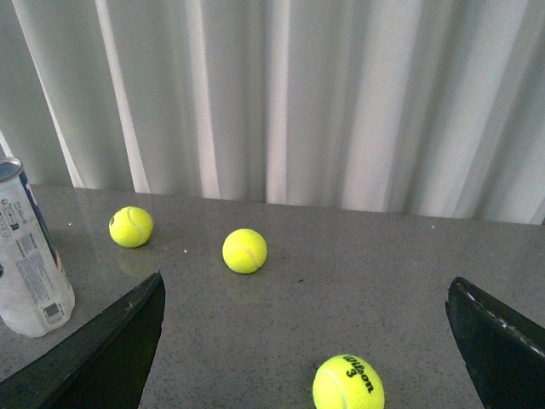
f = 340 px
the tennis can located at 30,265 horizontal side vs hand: left
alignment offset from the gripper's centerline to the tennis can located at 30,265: left by 27 cm; down by 17 cm
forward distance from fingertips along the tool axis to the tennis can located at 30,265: 21 cm
